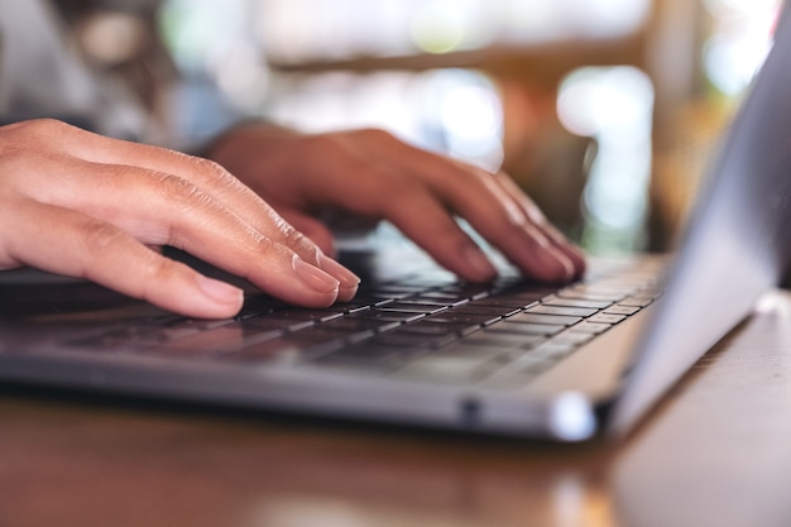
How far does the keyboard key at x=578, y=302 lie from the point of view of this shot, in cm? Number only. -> 35.2
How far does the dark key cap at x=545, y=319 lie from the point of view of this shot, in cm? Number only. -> 31.6
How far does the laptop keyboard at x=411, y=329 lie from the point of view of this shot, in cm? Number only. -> 29.3
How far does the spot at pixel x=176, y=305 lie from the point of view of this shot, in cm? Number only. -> 29.9
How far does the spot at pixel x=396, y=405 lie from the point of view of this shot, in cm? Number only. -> 24.7
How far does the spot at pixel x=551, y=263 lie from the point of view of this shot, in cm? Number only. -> 41.0
